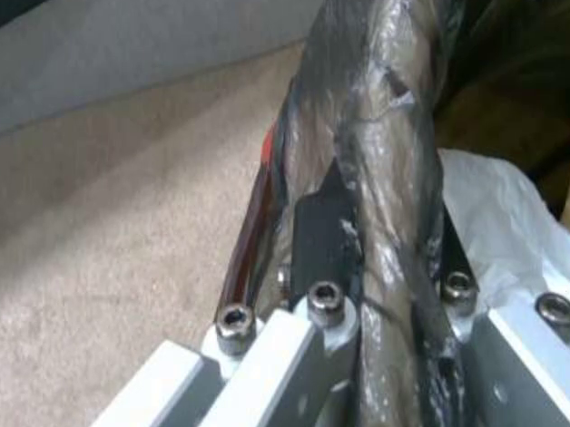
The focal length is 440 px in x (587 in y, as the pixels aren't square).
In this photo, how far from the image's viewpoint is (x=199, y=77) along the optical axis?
2.243 feet

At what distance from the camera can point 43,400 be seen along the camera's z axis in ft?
1.77

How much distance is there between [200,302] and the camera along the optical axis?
0.53 meters

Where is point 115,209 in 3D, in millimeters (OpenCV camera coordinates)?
(-228, -4, 623)

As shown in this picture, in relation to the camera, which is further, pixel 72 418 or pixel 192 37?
pixel 192 37

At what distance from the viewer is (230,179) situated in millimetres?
591

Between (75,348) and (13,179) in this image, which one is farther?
(13,179)

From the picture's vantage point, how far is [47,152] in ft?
2.31

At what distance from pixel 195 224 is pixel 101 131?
0.748 feet

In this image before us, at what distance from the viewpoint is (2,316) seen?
1.979ft

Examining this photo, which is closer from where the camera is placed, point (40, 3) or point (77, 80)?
point (40, 3)

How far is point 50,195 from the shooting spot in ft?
2.19

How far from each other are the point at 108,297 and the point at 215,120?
22.6 centimetres

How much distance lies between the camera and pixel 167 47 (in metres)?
0.64

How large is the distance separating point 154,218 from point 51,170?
209 millimetres

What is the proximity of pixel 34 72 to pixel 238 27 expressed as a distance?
11.57 inches

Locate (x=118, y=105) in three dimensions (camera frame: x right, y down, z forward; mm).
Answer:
(-256, -126, 705)

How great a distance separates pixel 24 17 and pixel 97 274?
0.26m

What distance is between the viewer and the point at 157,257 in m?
0.57

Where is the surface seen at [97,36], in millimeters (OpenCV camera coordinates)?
(-249, -178, 604)

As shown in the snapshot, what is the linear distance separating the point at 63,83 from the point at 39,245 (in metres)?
0.18
